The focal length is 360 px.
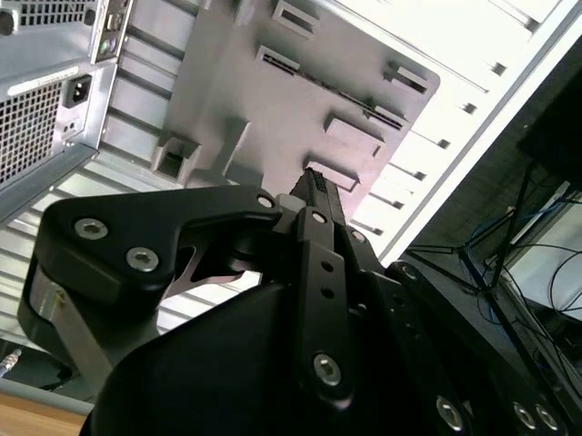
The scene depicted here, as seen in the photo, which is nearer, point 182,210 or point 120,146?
point 182,210

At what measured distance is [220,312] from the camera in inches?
2.92

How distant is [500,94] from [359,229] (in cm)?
19.3

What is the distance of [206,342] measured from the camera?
0.07m

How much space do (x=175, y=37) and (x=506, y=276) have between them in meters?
1.25

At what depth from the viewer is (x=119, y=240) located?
0.07m

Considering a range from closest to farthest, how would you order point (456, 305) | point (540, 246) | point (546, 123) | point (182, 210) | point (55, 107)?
point (182, 210) → point (55, 107) → point (546, 123) → point (540, 246) → point (456, 305)

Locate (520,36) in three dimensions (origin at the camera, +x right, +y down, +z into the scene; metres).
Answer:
(0.199, -0.155, 0.307)

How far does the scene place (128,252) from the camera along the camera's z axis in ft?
0.24

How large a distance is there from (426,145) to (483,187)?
1054 millimetres

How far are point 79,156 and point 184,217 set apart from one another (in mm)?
307

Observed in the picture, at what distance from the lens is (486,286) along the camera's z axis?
110.7cm

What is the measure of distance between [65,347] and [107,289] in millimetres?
26

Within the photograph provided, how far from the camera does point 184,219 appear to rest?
0.09m

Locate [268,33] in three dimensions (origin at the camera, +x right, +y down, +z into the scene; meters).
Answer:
(-0.018, -0.156, 0.306)

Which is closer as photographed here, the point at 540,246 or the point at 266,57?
the point at 266,57

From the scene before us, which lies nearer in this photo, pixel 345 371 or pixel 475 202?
pixel 345 371

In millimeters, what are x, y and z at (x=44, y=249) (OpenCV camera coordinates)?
(-50, 7, 72)

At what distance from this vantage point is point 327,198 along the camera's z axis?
0.15 metres

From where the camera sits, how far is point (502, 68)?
323 mm

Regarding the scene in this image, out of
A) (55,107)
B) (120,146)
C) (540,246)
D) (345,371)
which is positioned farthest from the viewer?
(540,246)

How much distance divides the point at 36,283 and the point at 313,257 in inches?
2.51

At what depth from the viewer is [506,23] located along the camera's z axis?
0.991 ft
